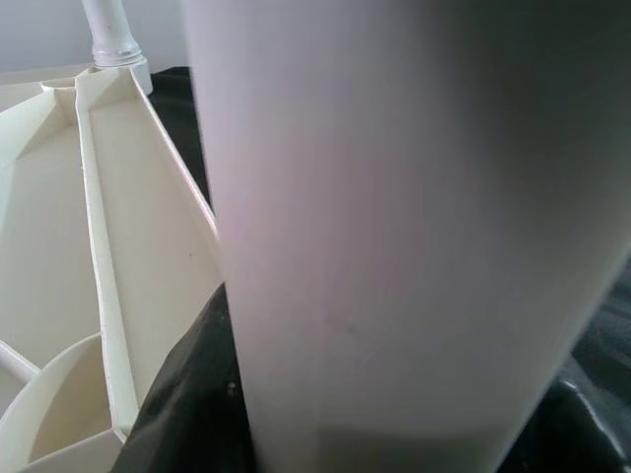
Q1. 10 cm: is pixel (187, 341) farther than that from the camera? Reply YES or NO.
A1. NO

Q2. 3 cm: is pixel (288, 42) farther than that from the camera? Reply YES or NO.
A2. YES

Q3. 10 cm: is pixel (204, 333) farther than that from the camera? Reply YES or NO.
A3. NO

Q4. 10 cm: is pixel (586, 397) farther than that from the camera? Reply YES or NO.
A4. NO

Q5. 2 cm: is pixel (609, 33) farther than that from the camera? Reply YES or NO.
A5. YES

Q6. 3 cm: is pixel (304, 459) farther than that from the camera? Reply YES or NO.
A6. YES

